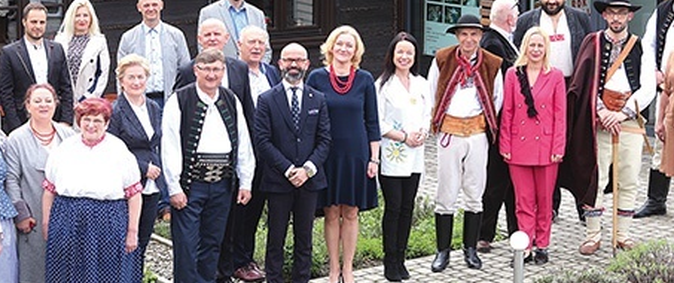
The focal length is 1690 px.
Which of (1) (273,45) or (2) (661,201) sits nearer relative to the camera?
(2) (661,201)

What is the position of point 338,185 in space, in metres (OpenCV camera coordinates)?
(0.01, 0.30, 11.76)

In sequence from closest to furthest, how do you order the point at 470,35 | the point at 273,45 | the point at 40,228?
the point at 40,228
the point at 470,35
the point at 273,45

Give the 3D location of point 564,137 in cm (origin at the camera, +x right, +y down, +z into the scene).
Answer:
(171, -3, 1272)

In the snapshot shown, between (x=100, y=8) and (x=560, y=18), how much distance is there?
19.3 feet

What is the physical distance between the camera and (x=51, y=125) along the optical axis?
10.5 m

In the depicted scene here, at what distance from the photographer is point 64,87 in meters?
13.1

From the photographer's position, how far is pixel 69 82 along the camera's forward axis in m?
13.1

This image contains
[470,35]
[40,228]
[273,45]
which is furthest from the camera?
[273,45]

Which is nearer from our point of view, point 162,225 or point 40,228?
point 40,228

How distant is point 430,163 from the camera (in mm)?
17227

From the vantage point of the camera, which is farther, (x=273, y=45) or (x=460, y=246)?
(x=273, y=45)

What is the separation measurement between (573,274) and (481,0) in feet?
26.4

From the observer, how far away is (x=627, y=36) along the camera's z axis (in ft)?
43.0

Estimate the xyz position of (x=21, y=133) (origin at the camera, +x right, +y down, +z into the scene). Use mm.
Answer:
(-1950, -51, 10422)

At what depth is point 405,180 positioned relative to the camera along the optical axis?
40.0 ft

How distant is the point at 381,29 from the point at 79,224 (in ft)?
32.5

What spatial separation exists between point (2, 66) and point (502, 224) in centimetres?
434

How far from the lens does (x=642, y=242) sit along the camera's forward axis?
13528 millimetres

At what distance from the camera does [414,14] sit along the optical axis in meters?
19.8

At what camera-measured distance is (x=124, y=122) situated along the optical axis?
1086 cm

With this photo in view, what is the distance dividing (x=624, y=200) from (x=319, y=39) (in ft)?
20.9

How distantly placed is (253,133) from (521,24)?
10.2ft
